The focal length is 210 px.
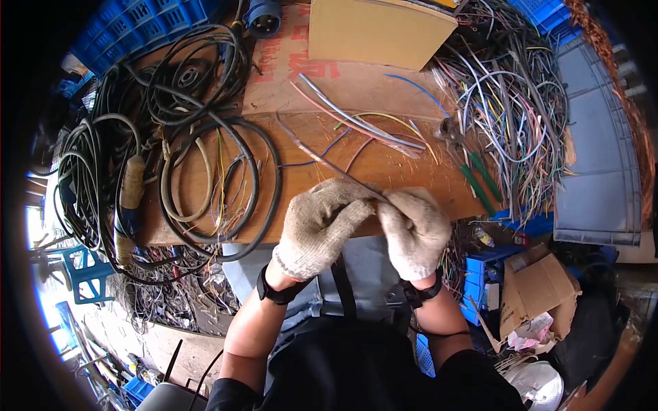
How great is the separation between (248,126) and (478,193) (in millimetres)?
402

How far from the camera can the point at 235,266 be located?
1.338ft

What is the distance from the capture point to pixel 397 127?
1.027 feet

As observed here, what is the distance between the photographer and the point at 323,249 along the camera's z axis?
8.39 inches

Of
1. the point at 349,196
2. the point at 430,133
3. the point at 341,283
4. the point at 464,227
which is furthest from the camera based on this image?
the point at 464,227

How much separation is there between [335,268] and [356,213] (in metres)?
0.265

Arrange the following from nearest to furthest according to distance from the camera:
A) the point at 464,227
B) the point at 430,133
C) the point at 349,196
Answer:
the point at 349,196 < the point at 430,133 < the point at 464,227

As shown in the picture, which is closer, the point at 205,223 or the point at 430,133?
the point at 205,223

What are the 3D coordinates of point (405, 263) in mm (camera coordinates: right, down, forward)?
(68, 64, 241)

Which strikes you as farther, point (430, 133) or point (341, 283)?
point (341, 283)

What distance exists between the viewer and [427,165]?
1.057 ft

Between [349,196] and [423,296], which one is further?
[423,296]

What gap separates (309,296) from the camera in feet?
1.323

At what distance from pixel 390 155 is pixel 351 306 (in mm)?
314

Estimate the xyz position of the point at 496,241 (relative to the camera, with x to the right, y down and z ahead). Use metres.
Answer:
(0.995, 0.211, 1.154)

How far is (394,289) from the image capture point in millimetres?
278

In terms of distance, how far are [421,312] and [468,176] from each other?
25.3 centimetres

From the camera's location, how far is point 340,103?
0.946 ft

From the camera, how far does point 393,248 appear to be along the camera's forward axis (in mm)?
237

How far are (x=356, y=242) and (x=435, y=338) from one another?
27.2 centimetres

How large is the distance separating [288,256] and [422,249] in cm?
15.1

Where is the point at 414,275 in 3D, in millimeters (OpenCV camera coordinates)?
(84, 83, 252)

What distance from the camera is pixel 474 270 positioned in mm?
961
